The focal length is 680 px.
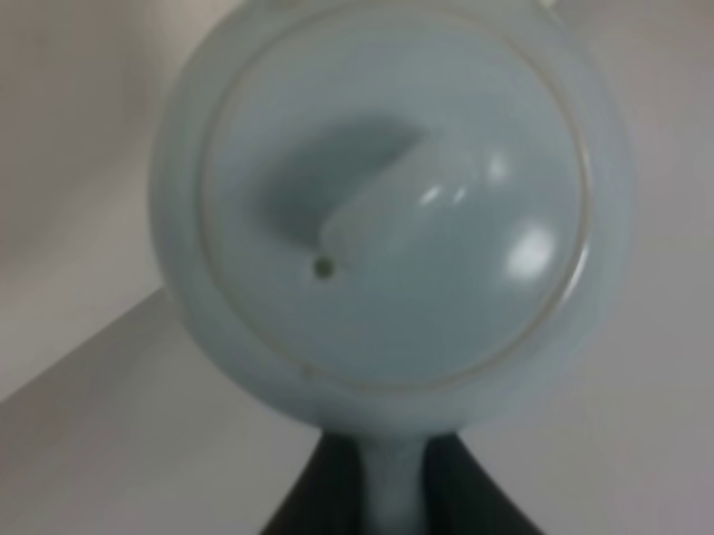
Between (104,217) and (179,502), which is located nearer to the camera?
(104,217)

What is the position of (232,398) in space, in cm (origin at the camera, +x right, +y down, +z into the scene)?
(-6.8, 7.0, 36.6)

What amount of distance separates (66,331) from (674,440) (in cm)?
33.7

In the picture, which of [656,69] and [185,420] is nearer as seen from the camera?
[185,420]

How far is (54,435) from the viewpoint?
1.167ft

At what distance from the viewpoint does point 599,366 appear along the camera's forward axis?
41.3 cm

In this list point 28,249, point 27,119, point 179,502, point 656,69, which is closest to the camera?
point 27,119

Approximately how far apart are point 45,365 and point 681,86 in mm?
421

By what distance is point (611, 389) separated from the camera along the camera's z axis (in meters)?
0.41

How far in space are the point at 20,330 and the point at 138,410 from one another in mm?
86

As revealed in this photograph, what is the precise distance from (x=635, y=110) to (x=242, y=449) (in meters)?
0.33

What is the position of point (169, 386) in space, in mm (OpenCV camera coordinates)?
(-102, 63, 366)

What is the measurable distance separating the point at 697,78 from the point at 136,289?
1.250 feet

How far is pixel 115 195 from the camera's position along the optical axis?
273 millimetres

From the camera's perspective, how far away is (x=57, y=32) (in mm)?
196

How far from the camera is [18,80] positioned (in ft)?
0.65

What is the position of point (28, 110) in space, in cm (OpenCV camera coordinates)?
(-10.1, -4.8, 21.0)

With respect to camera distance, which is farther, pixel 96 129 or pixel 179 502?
pixel 179 502

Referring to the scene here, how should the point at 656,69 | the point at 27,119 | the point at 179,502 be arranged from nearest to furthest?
the point at 27,119 → the point at 179,502 → the point at 656,69

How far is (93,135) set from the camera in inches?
9.38

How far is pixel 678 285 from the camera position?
420 millimetres

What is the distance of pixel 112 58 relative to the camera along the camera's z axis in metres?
0.22

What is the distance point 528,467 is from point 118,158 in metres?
0.29
